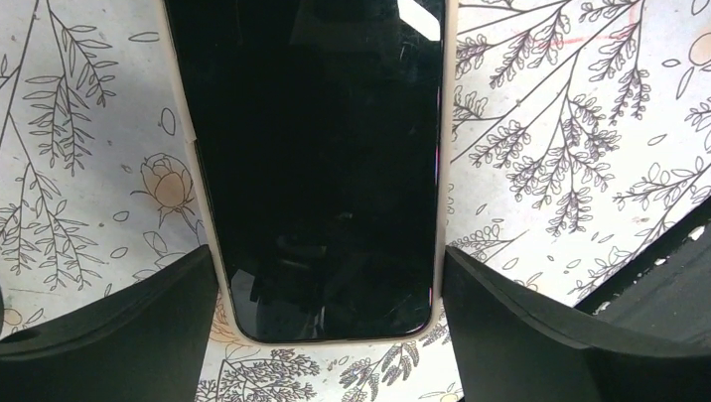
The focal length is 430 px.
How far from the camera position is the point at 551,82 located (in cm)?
12.8

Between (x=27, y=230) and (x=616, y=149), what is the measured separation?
0.199 metres

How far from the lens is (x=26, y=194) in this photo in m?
0.135

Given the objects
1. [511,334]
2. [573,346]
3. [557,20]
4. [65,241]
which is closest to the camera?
[573,346]

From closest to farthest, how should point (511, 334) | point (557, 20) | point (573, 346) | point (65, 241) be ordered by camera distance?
point (573, 346) < point (511, 334) < point (557, 20) < point (65, 241)

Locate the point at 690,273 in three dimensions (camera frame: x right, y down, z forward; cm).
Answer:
(12.5, 2.7, 16.3)

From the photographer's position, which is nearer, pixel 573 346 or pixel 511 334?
pixel 573 346

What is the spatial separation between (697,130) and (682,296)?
0.069 meters

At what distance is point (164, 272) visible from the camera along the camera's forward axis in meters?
0.111

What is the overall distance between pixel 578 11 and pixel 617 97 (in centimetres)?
3.0

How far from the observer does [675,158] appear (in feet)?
0.467

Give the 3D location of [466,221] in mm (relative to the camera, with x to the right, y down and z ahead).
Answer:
(38, 7, 150)

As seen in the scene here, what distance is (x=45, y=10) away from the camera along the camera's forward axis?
0.363 feet

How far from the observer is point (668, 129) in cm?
13.7

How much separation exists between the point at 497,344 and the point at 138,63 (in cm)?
12.0

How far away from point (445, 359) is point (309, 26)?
14.2 cm

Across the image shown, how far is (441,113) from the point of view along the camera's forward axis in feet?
0.394

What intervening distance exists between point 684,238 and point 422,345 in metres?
0.104

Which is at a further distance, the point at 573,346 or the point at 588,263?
the point at 588,263

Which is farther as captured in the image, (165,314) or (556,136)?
(556,136)

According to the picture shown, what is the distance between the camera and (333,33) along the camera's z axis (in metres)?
0.108

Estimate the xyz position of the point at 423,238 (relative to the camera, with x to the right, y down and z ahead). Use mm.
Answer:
(22, 12, 138)

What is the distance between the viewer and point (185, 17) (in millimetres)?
106
